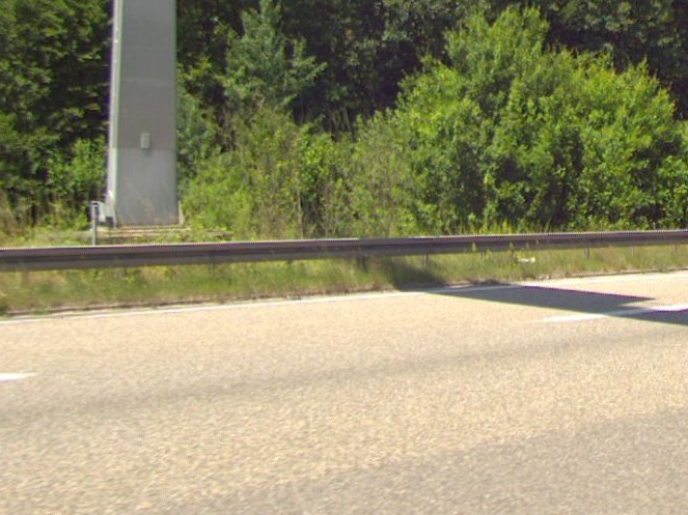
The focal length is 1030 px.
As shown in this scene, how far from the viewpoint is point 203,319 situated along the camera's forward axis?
41.2 feet

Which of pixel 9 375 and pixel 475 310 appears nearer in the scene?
pixel 9 375

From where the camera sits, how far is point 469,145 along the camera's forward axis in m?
24.1

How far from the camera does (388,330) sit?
11257 mm

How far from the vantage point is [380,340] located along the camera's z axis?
10513mm

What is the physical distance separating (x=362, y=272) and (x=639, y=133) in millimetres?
13330

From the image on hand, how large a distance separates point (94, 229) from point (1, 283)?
3.07m

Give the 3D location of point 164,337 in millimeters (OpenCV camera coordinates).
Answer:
(-1785, 776, 10975)

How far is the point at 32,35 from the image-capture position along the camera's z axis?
1614 inches

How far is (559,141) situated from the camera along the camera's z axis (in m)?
24.3

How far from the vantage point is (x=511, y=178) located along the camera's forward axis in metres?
24.4

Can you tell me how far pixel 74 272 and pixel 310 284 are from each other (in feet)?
11.0

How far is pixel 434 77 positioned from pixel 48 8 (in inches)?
777

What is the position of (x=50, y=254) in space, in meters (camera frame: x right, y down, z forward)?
(-3.78, -0.07, 14.21)

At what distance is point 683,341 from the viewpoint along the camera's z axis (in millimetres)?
10002

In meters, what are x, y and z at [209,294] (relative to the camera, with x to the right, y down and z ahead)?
(-1.85, 0.50, 14.98)

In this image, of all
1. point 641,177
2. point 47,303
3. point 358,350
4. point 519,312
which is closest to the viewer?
point 358,350

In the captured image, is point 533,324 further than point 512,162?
No

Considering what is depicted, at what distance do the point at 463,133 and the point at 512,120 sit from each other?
1.18 metres

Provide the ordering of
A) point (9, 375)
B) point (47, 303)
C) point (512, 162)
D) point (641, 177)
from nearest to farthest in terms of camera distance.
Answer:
1. point (9, 375)
2. point (47, 303)
3. point (512, 162)
4. point (641, 177)

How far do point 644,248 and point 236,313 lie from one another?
10.4m

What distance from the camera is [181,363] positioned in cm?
935
